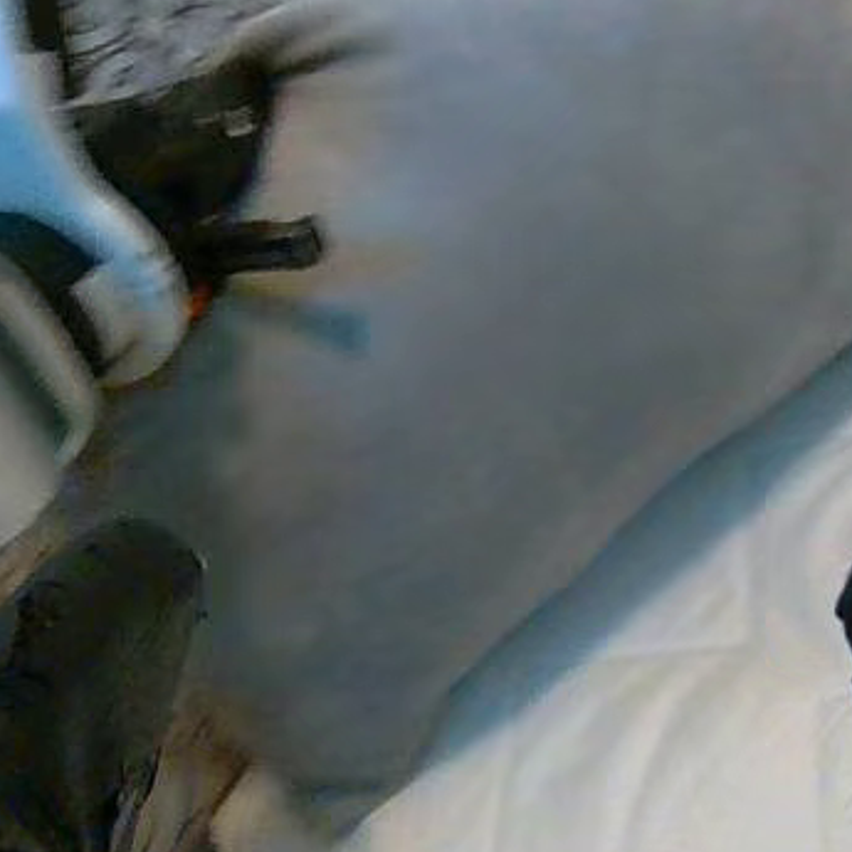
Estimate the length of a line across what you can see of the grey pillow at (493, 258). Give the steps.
Real span ≈ 20.5 cm
Edges: (275, 10), (680, 469)
Apparent span = √((680 − 275)² + (469 − 10)²) = 612 px
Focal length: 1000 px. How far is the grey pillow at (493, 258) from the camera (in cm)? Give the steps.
Distance from the camera = focal length × real span ÷ apparent span = 1000 × 20.5 ÷ 612 = 33.5 cm
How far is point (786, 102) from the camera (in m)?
0.34
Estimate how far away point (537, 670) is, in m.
0.38
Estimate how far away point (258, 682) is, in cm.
33.3
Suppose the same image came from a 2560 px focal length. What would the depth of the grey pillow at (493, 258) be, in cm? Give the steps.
Distance from the camera = focal length × real span ÷ apparent span = 2560 × 20.5 ÷ 612 = 85.8 cm
